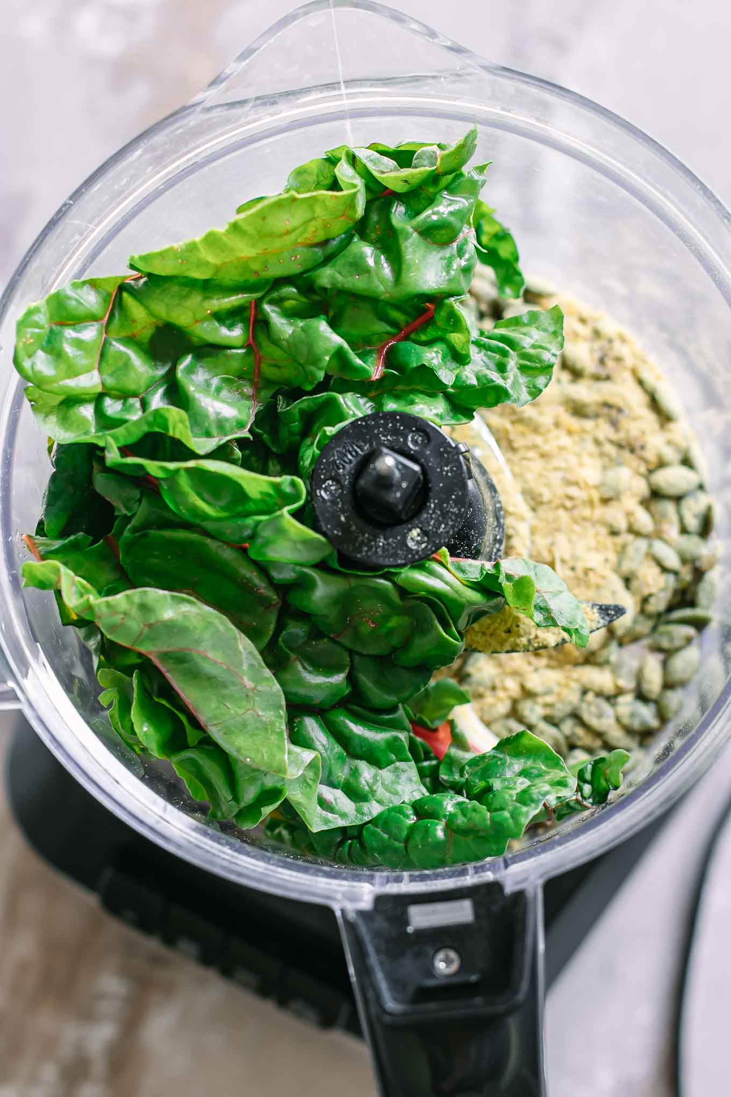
The green leafy greens located at (239, 530) is how far from the camera? I need it in mm. No need to be exact.
Answer:
roughly 378 mm
Not the length, the width: how wide is the black blade hub located at (402, 492)? I need it in mm. No need to be exact.
Answer:
roughly 45 mm
Am I right that the green leafy greens located at (239, 530) is wider than 200 mm? Yes or no?
Answer:
no
What is the depth value of the swiss chard leaf located at (460, 815)? I need it in mm. No need to be exact.
Answer:
roughly 398 mm
